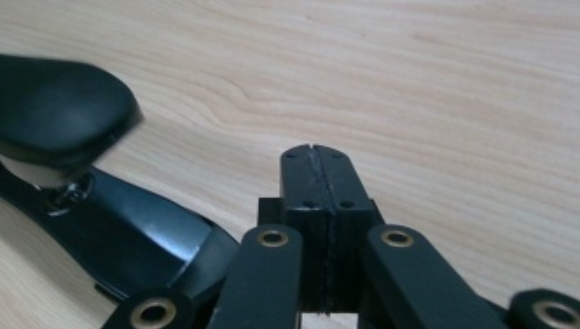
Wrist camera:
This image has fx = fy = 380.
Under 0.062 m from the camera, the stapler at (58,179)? no
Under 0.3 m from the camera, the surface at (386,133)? yes
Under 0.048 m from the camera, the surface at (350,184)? no
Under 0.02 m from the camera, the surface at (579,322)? no
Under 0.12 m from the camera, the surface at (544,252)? no
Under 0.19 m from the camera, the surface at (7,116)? yes
